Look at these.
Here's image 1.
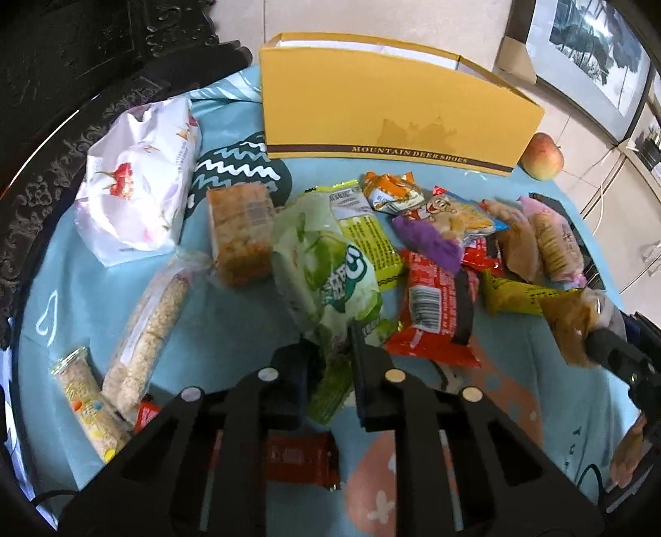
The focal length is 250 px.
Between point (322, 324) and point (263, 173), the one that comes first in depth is point (322, 324).
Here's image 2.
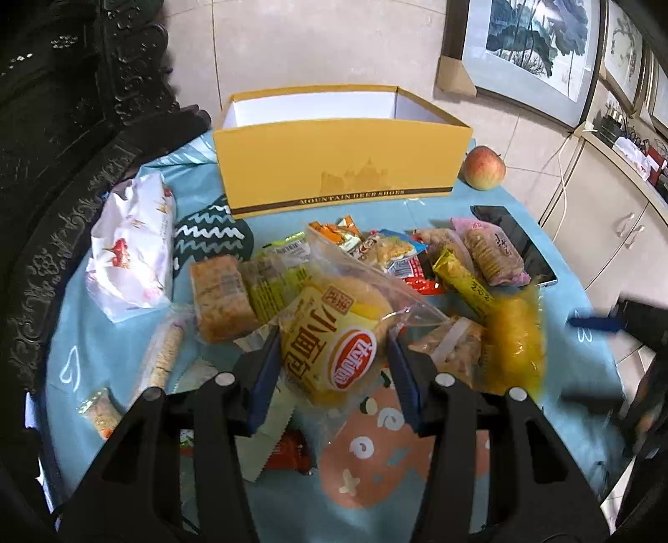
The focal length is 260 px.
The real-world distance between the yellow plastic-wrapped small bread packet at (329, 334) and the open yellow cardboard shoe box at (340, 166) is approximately 232 mm.
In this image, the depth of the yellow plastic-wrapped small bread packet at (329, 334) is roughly 103 mm.
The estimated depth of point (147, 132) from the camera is 337 mm.
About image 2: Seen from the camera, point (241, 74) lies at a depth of 378 mm.
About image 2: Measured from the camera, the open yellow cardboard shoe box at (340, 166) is 285 mm away.
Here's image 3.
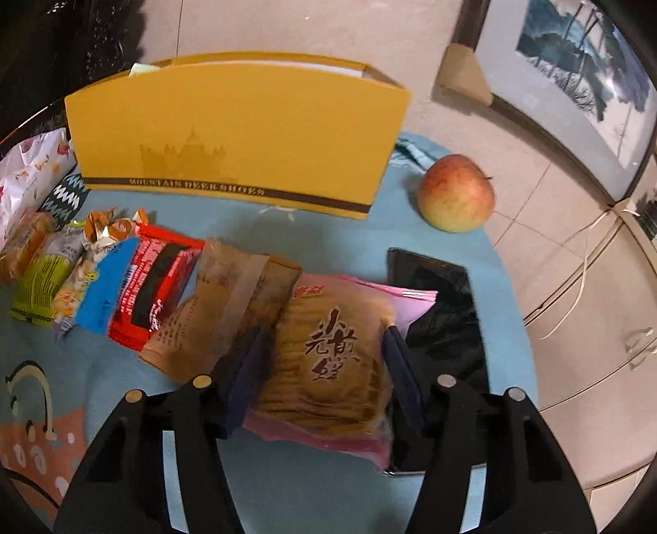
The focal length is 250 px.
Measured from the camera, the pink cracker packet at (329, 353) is 101 mm away.
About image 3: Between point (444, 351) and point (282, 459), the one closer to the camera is point (282, 459).
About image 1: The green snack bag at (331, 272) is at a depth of 94 mm.
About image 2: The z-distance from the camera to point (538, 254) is 277 mm.
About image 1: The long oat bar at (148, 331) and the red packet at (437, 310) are 176 mm apart.
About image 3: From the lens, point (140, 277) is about 115 mm away.
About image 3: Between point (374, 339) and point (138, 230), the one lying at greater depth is point (138, 230).
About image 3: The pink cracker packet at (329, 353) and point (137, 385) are 109 mm apart.
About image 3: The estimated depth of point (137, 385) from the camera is 99 mm.
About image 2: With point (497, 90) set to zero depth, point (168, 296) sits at -210 mm.
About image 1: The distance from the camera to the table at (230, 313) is 156 mm.
